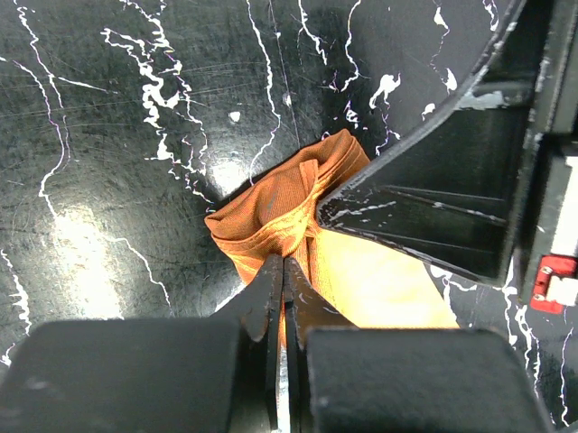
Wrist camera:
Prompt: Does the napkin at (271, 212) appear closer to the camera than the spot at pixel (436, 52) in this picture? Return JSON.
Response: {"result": true}

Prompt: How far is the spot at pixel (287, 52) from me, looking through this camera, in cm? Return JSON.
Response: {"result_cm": 16.7}

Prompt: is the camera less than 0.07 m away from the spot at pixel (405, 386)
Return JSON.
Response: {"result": true}

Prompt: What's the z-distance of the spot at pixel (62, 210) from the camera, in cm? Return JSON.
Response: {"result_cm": 15.0}

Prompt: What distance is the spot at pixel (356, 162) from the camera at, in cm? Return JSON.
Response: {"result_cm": 16.5}

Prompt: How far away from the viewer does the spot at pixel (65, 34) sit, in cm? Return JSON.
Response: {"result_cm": 14.0}

